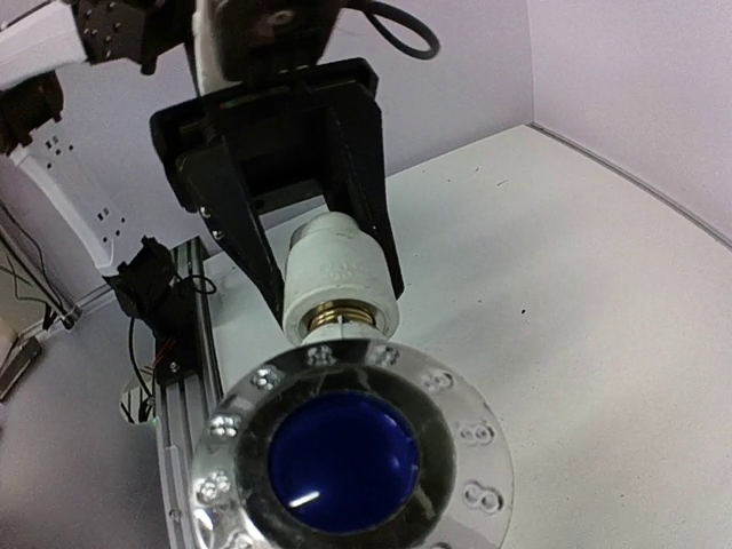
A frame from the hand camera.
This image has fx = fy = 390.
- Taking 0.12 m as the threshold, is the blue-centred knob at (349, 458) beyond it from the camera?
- No.
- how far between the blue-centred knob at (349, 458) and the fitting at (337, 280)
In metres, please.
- They're about 0.057 m apart.
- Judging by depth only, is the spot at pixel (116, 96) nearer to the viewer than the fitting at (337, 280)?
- No.
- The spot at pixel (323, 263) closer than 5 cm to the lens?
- No.
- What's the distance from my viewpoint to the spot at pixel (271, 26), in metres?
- That's 0.090 m.
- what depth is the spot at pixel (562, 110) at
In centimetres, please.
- It's roughly 68.0 cm from the lens.
